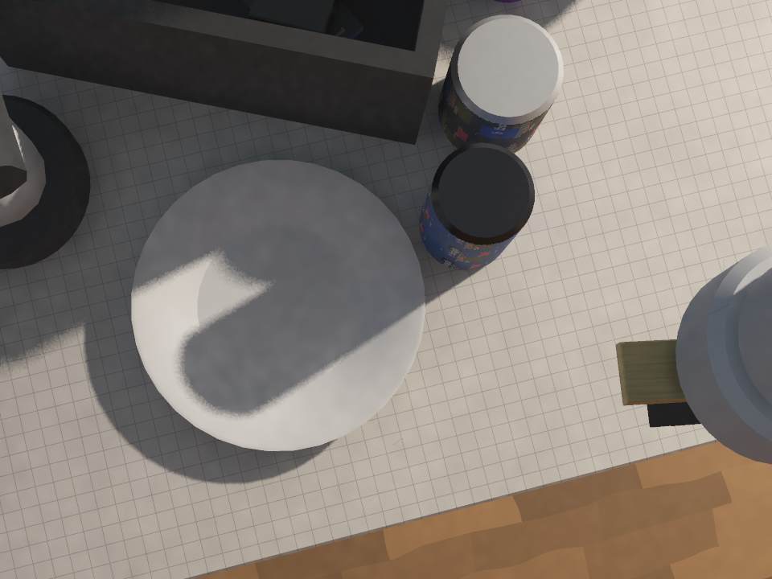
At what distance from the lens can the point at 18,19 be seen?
83.1 cm

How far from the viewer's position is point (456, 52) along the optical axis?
856 millimetres

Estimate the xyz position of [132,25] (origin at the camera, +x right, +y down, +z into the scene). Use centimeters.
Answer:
(-15.4, -16.0, 79.7)

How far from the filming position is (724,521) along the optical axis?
167.0 centimetres

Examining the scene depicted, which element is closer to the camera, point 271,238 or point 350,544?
point 271,238

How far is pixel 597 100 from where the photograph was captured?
0.97 metres

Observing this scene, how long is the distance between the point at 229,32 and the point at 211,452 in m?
0.30

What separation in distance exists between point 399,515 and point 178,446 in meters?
0.16

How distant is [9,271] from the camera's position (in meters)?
0.93

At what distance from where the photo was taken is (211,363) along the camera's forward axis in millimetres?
926

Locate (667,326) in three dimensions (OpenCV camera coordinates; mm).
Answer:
(203, 27, 949)

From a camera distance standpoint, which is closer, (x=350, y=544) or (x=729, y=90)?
(x=729, y=90)

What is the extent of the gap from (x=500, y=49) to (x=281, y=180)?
0.607ft

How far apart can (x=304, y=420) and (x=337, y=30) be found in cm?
28.5

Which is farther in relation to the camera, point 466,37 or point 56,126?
point 56,126

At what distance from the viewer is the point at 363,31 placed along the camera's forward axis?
0.96 metres

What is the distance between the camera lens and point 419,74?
0.79 metres
